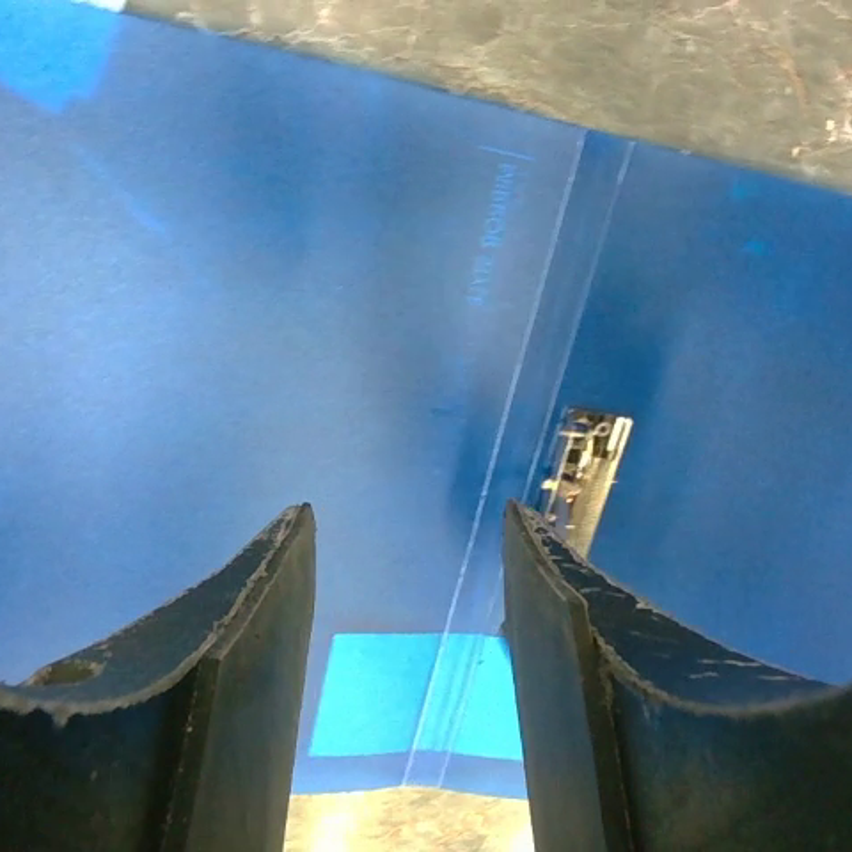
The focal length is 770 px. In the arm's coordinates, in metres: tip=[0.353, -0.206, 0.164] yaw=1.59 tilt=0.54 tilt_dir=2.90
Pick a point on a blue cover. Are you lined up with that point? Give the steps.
Blue cover: pixel (258, 279)
Going straight down, the gripper lands at: (348, 335)
Offset right in the image: about -0.033 m
Offset up in the image: about 0.023 m
Image right, in the arm's axes = (cos(yaw), sin(yaw)) = (cos(1.59), sin(1.59)) = (-0.019, 1.000)
Image up, in the arm's axes = (-sin(yaw), cos(yaw)) = (-1.000, -0.019)
Move = offset right * image right + offset up * image up = -0.033 * (-0.019, 1.000) + 0.023 * (-1.000, -0.019) = (-0.022, -0.033) m
New position = tip + move = (0.353, -0.206) + (-0.022, -0.033) = (0.331, -0.239) m
Distance to move = sqrt((-0.022)^2 + (-0.033)^2) = 0.040 m
Lined up (within 0.02 m)? 0.040 >= 0.02, so no
